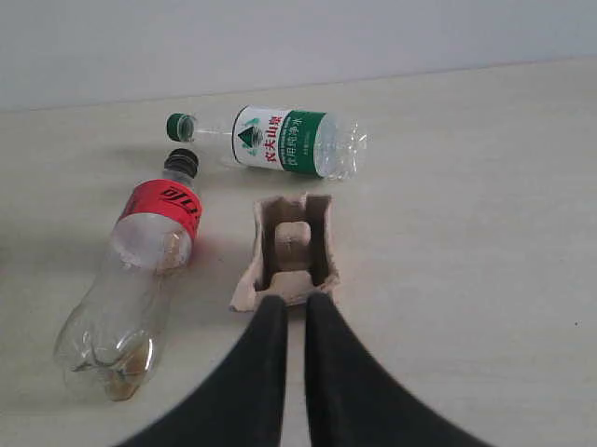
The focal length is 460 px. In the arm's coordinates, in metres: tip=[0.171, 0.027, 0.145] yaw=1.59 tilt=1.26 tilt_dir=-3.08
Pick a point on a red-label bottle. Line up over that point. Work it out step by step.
Red-label bottle: pixel (139, 269)
Spot straight below the gripper: below the image
Error right in the image ≈ -0.137 m
Error up in the image ≈ 0.172 m
Image right, in the arm's axes = (cos(yaw), sin(yaw)) = (cos(1.59), sin(1.59)) = (-0.019, 1.000)
Image up, in the arm's axes = (-sin(yaw), cos(yaw)) = (-1.000, -0.019)
Move = error right × image right + error up × image up = -0.137 × (-0.019, 1.000) + 0.172 × (-1.000, -0.019) = (-0.169, -0.140) m
Goal = tip + move = (0.171, 0.027) + (-0.169, -0.140) = (0.002, -0.113) m
Length of the move = √((-0.169)² + (-0.140)²) = 0.219 m
Lined up before the move (within 0.02 m)? 0.219 ≥ 0.02, so no
